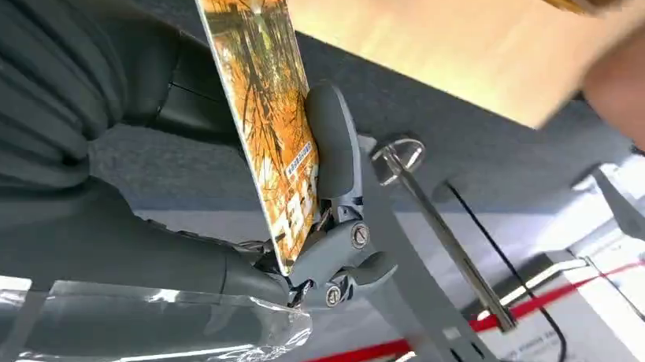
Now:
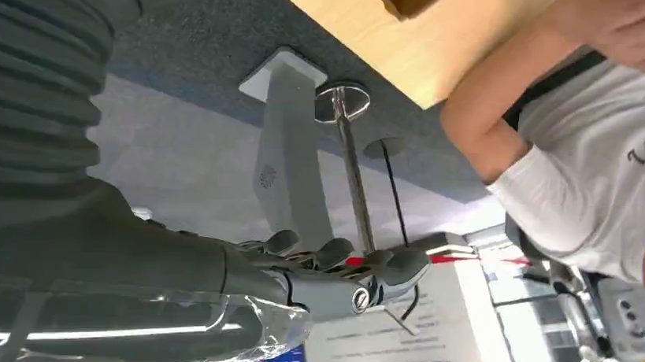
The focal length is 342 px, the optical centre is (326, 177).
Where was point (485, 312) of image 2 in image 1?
[636, 329]
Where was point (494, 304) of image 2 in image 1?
[644, 317]
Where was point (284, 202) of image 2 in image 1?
[385, 280]
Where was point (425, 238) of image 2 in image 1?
[528, 264]
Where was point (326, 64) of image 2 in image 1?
[370, 129]
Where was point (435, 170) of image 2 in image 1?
[511, 191]
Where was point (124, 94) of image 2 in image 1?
[195, 223]
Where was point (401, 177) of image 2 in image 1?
[478, 211]
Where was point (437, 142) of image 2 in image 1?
[503, 162]
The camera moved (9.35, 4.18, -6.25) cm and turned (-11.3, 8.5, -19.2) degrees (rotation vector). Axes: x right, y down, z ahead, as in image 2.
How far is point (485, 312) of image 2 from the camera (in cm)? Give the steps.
In image 1: (636, 329)
Lens distortion: small
With the camera's turn undone = (636, 329) rotated by (11.3, -8.5, 19.2) degrees = (492, 313)
Parallax in x = 492 - 485 = 7 px, too small to triangulate
Estimated depth ~ 503.9 cm
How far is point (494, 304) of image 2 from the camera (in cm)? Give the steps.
In image 1: (644, 317)
Lens distortion: small
With the camera's turn undone = (644, 317) rotated by (11.3, -8.5, 19.2) degrees = (502, 306)
Parallax in x = 502 - 494 = 8 px, too small to triangulate
Estimated depth ~ 520.7 cm
